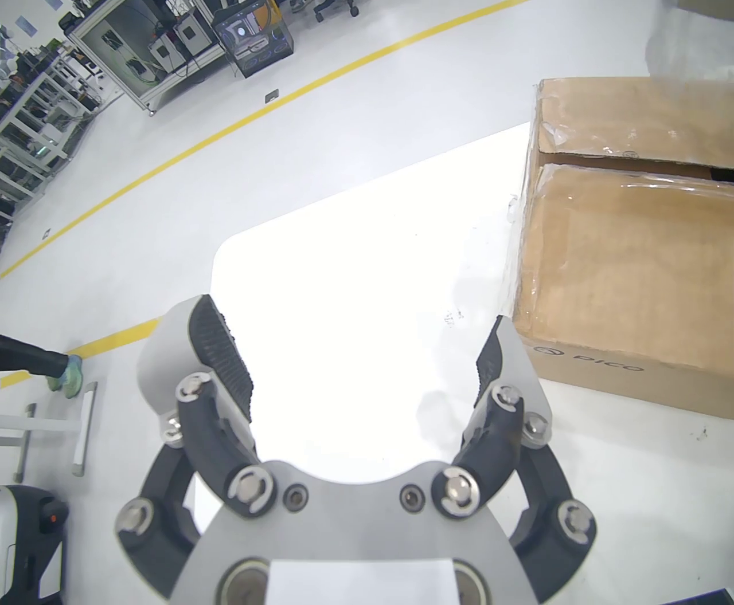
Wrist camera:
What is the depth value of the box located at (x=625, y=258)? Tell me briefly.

Roughly 16 cm.

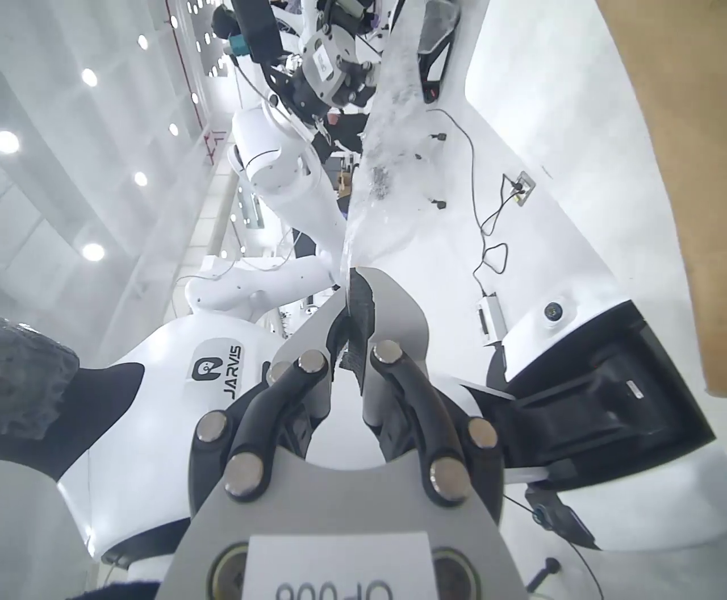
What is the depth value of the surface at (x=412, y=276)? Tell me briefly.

Roughly 249 cm.

